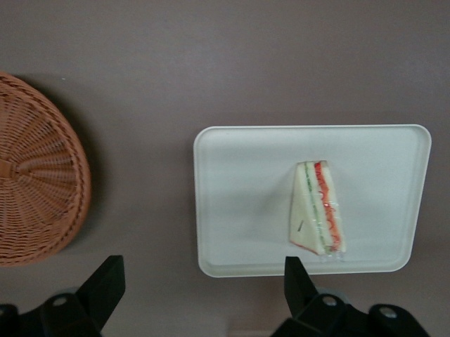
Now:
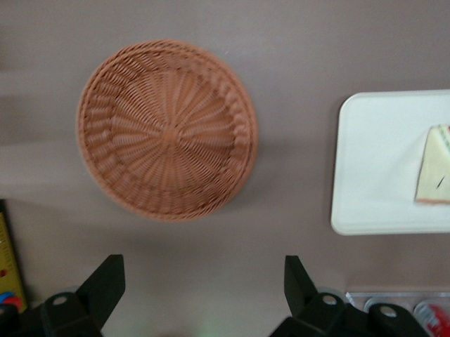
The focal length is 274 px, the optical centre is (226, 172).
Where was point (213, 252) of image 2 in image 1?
hidden
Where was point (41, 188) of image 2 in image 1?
out of view
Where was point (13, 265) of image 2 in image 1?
out of view
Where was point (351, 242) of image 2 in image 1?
[226, 285]
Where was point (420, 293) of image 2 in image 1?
out of view
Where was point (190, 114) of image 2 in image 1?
[24, 146]
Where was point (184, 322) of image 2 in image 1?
out of view
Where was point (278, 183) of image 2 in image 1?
[137, 221]
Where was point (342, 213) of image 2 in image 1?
[211, 253]
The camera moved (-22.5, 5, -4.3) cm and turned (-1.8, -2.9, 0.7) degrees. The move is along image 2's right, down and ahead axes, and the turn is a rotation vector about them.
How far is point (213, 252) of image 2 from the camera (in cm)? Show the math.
Same point in image 1: hidden, so can't triangulate
Depth by eye ≈ 56.1 cm
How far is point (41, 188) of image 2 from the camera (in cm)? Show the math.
Same point in image 1: out of view, so can't triangulate
Depth by eye ≈ 52.8 cm
